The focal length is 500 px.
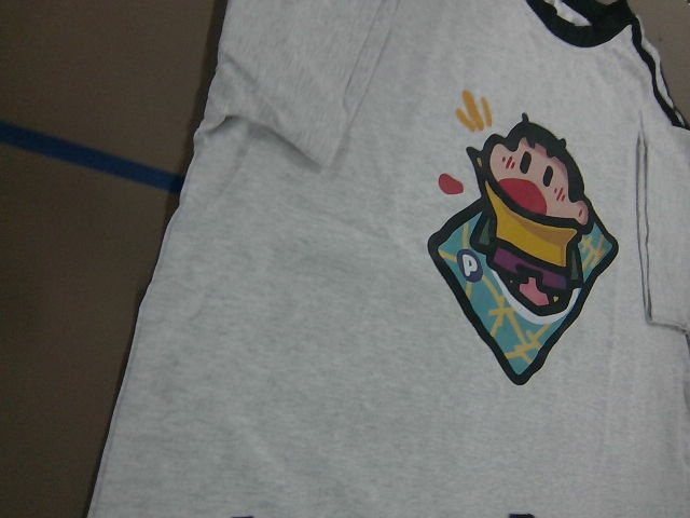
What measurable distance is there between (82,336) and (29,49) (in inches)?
5.31

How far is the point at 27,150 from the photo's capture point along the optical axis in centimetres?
22.5

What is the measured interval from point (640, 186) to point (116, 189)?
0.47 metres

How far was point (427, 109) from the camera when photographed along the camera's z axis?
0.35m

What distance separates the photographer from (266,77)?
0.947ft

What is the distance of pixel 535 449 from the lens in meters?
0.37

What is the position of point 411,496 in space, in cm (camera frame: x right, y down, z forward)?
(4.1, 14.7, 31.3)

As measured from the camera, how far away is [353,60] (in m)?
0.32

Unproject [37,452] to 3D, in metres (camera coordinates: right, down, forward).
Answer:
(-0.134, 0.083, 0.217)

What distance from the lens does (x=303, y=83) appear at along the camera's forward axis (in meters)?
0.30

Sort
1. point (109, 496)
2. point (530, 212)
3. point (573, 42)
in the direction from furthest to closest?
1. point (573, 42)
2. point (530, 212)
3. point (109, 496)

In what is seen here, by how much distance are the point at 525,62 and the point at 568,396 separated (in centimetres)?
27.3

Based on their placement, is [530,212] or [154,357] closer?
[154,357]

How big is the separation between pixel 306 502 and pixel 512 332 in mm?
192

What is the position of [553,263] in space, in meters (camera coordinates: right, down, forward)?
(0.169, 0.002, 0.408)

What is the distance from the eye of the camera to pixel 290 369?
0.28 metres

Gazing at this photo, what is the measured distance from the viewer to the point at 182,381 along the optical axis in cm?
24.9

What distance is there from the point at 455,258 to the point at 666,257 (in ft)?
0.94

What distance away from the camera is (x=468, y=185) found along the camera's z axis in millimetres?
365

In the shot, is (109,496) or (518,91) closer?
(109,496)

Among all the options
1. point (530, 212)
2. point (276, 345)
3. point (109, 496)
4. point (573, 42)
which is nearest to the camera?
point (109, 496)

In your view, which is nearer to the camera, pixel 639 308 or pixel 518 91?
pixel 518 91

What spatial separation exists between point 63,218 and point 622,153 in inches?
18.49
